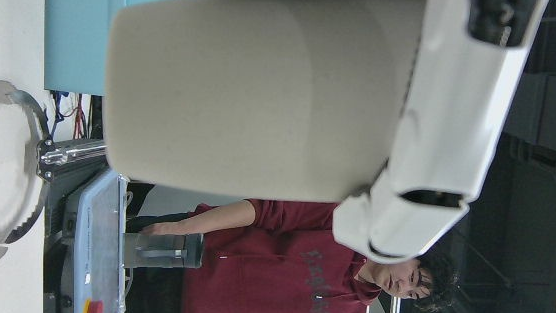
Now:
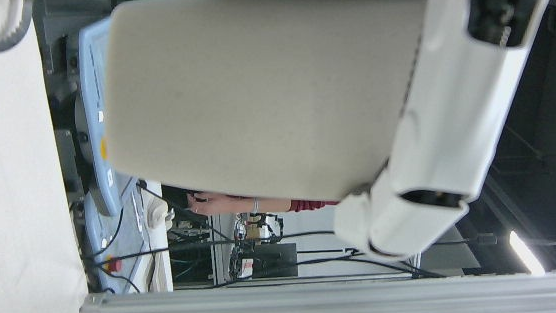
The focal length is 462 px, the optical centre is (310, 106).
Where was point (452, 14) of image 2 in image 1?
on the gripper
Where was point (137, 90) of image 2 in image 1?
moved
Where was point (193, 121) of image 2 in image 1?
moved
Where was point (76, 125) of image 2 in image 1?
[61, 288]
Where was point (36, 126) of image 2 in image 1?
[29, 302]
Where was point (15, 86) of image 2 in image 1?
[18, 266]
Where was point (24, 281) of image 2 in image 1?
out of view
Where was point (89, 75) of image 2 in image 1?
[83, 237]
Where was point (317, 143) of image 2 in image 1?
moved
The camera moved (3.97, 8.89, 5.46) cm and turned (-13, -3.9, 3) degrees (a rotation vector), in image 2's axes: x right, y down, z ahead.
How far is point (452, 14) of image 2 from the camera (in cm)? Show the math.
Match in image 1: it moves with the camera, so can't triangulate
Depth ≈ 7.2 cm
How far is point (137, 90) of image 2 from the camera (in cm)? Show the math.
Match in image 1: it moved, so can't triangulate
Depth ≈ 10.5 cm
